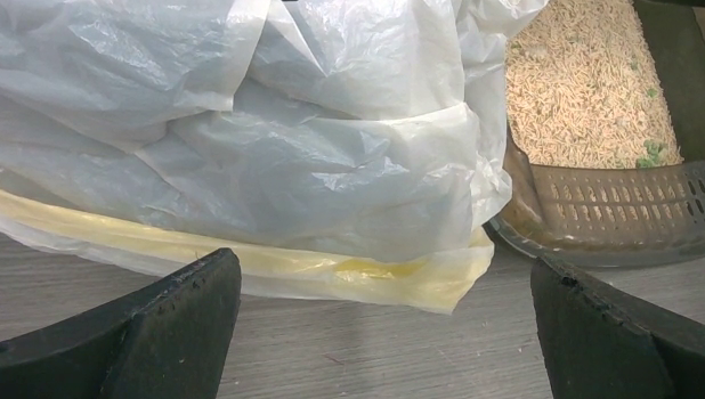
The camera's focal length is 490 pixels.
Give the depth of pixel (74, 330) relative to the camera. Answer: Somewhere near 9.0 centimetres.
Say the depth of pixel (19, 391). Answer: Approximately 6.5 centimetres.
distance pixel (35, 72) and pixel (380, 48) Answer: 8.4 centimetres
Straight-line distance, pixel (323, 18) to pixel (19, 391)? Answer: Straight line: 9.7 centimetres.
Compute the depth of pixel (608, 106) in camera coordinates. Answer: The depth is 43.4 centimetres.
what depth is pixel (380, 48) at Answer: Around 13.1 centimetres.
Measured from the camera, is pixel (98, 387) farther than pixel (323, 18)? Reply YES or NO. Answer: NO.
